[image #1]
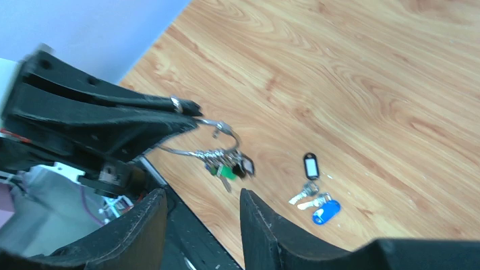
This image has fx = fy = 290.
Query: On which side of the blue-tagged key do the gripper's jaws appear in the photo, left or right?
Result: left
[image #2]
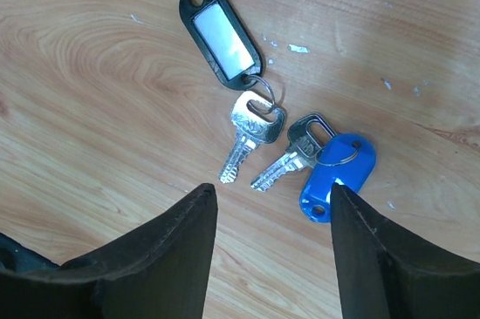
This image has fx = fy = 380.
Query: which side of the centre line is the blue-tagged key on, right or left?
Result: right
